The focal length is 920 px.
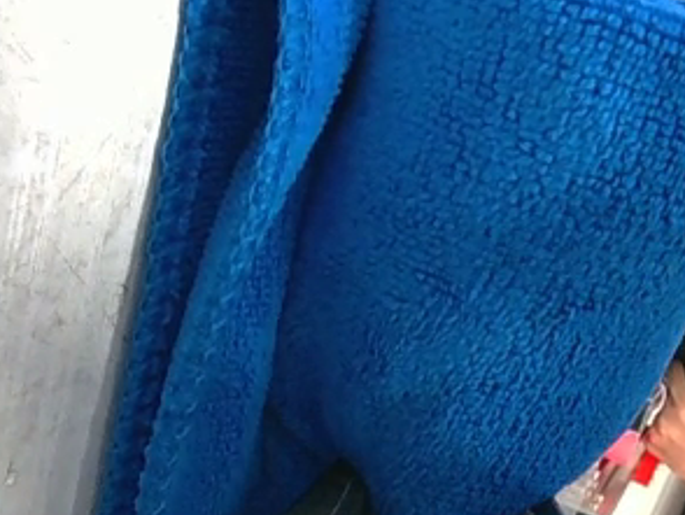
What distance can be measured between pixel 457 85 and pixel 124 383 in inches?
2.12

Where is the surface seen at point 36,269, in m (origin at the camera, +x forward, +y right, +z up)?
(0.097, -0.030, -0.002)

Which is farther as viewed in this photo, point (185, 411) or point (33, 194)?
point (185, 411)

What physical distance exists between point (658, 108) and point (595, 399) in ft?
0.12

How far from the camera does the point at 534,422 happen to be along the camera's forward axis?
0.372 ft

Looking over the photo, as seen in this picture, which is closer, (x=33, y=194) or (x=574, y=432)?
(x=33, y=194)

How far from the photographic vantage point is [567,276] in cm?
10.7

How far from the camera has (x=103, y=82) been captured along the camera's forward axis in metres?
0.10

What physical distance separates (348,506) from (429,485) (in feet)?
0.04

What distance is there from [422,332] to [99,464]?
1.73 inches

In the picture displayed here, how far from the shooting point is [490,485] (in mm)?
115

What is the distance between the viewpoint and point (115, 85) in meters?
0.10

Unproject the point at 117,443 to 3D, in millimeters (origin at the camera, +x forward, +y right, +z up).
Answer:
(117, -28, -23)

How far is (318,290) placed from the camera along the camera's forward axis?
0.12 metres

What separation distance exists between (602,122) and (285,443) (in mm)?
64

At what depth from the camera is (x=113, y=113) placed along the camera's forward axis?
9.9cm

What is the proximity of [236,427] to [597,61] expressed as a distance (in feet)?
0.22

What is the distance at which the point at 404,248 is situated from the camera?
0.11 meters

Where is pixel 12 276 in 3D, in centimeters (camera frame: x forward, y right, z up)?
(9.4, -3.2, -0.2)

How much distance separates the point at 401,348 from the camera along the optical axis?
0.374ft
